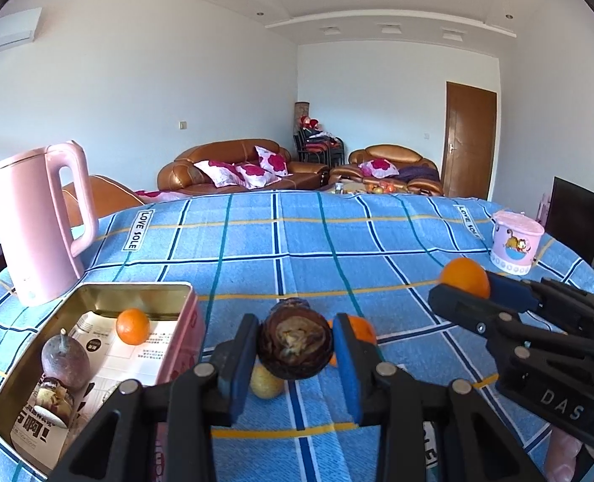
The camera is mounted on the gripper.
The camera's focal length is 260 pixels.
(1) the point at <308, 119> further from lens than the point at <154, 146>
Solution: yes
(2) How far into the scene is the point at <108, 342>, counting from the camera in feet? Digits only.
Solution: 0.6
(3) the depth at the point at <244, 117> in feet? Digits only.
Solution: 10.5
